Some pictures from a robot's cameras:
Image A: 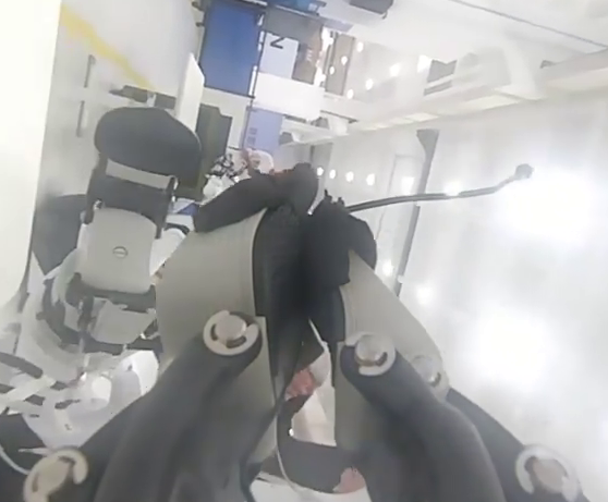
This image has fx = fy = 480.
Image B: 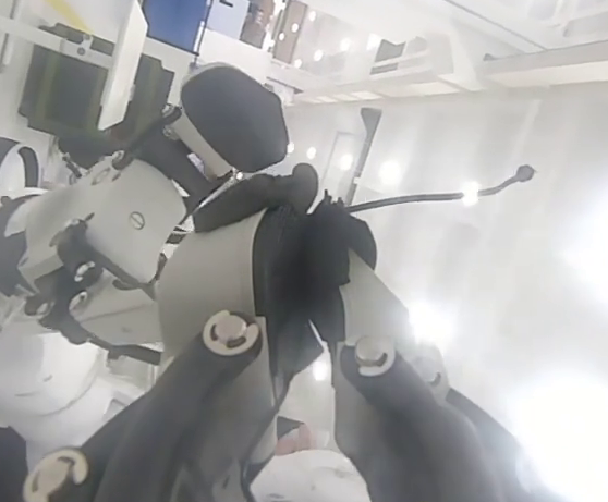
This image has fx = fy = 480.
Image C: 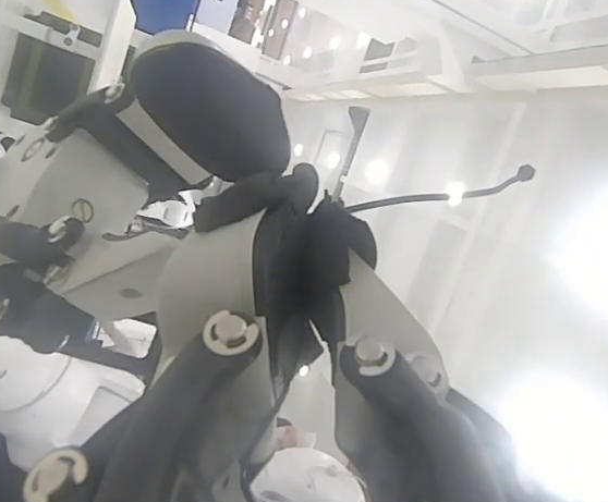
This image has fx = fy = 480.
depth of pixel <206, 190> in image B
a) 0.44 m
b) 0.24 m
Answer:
b
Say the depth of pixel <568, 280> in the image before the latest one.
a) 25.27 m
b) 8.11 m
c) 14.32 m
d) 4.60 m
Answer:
d
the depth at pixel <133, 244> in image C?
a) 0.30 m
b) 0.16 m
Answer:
b
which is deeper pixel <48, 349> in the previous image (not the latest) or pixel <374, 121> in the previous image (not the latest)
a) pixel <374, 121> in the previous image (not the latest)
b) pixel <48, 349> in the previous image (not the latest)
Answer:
a
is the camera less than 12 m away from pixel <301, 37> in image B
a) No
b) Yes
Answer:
b
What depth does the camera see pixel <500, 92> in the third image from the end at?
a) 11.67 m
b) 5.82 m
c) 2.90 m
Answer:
b
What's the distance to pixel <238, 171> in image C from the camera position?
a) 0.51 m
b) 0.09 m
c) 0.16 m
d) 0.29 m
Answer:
c
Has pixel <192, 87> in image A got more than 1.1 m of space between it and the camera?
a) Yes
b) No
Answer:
a
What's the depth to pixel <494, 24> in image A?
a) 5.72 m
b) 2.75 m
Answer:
a
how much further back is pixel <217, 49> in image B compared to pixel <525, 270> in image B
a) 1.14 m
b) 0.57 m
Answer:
a
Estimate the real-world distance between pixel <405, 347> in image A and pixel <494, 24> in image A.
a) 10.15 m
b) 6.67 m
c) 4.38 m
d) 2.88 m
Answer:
b
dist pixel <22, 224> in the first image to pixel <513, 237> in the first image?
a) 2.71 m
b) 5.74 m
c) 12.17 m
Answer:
b
